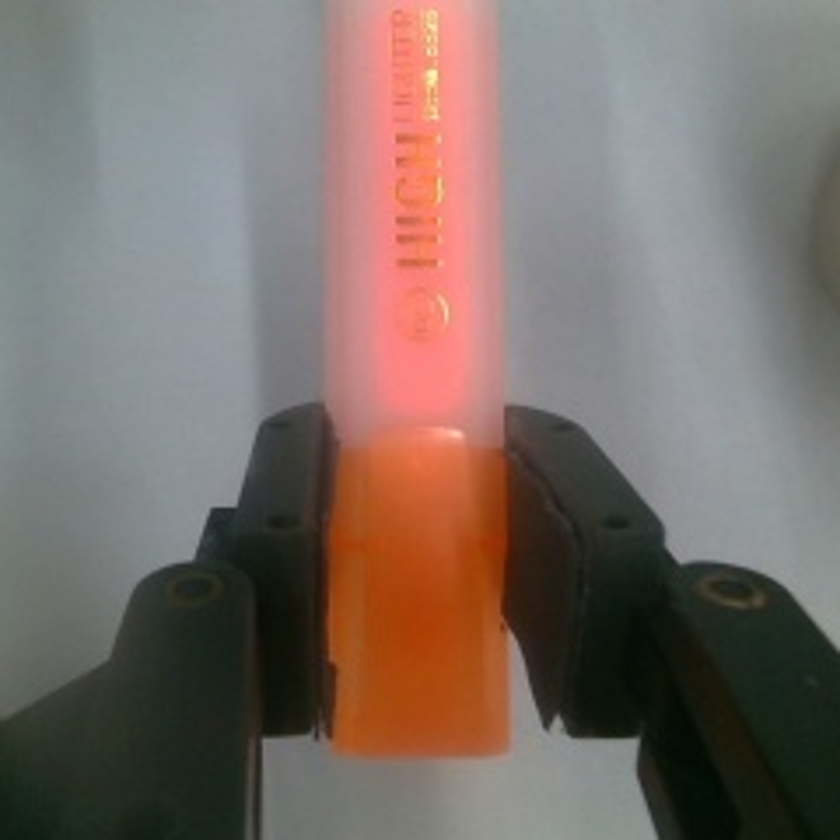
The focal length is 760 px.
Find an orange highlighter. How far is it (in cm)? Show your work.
Pixel: (414, 533)
Opposite edges: (327, 377), (502, 377)
Size in pixels = 502 − 327 = 175 px
Real size ≈ 2.0 cm
Depth = focal length × real size / size in pixels = 760 × 2.0 / 175 = 8.7 cm
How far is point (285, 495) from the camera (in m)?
0.074
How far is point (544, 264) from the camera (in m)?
0.174
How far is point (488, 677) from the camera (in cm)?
8.0
